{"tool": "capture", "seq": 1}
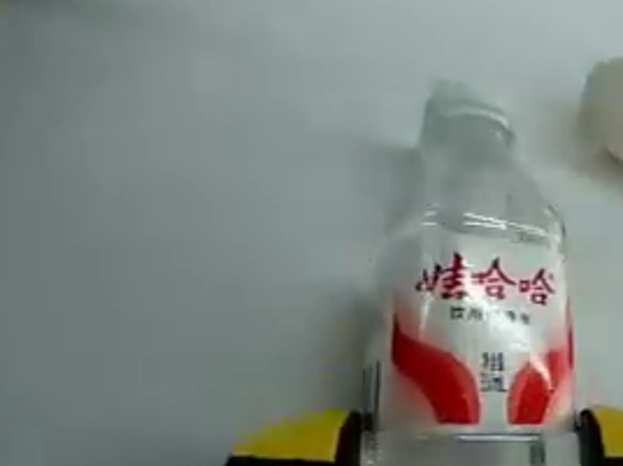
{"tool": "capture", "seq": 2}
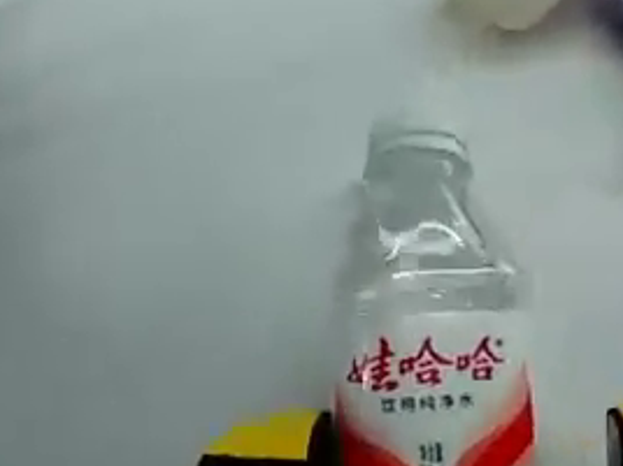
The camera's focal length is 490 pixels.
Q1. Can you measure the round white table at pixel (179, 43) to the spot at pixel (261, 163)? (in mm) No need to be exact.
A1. 80

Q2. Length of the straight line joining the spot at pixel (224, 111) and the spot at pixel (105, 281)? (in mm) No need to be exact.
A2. 84

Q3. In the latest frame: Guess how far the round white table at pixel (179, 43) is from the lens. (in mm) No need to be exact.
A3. 217

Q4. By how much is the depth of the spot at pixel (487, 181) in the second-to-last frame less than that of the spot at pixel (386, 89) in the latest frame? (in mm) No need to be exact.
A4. 55

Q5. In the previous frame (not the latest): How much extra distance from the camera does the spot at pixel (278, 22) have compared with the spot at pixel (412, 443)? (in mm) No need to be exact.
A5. 106

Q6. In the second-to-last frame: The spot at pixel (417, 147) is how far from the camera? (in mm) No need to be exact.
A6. 196

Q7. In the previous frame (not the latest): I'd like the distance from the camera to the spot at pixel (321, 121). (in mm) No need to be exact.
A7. 196

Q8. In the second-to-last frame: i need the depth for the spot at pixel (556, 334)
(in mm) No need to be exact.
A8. 112

